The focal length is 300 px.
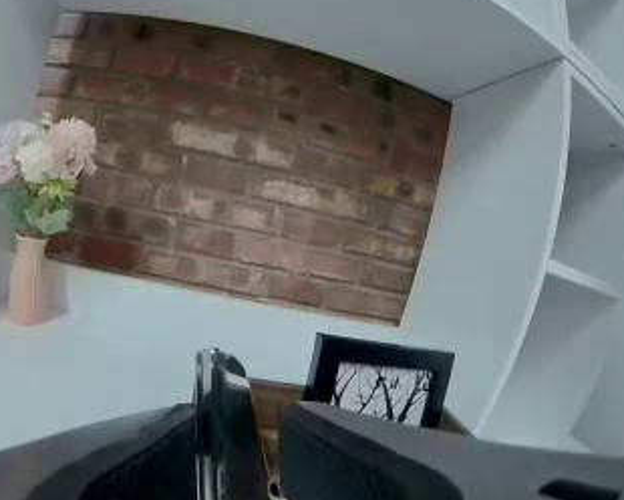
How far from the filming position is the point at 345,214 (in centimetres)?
58.0

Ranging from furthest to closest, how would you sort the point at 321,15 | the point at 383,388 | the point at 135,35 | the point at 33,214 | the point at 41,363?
1. the point at 135,35
2. the point at 321,15
3. the point at 33,214
4. the point at 41,363
5. the point at 383,388

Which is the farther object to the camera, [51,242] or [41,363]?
[51,242]

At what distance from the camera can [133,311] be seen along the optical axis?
0.413 m

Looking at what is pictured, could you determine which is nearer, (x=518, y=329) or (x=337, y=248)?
(x=518, y=329)

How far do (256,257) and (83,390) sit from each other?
14.07 inches

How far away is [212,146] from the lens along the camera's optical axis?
0.492 metres

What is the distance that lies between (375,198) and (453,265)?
7.87 inches

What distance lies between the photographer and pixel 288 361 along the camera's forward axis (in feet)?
1.571

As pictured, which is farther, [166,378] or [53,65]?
[53,65]

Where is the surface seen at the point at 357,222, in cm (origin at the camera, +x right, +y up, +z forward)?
(8.7, 5.2, 59.0)

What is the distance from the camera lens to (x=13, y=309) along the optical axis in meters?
0.288

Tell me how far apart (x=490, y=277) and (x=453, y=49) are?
1.005 ft

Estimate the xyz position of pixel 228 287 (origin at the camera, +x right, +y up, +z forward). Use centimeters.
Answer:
(-15.1, -6.9, 53.8)

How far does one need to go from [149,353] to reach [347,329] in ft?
1.064

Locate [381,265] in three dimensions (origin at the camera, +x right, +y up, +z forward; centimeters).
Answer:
(14.0, -3.0, 61.9)

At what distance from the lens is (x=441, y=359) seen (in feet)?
0.741

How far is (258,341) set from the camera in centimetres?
48.1

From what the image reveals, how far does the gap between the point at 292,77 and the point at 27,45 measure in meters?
0.440

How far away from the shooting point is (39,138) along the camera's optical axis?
0.235 meters

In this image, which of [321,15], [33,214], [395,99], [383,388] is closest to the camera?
[383,388]

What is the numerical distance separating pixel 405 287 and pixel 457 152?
11.18 inches

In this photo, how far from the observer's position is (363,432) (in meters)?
0.077
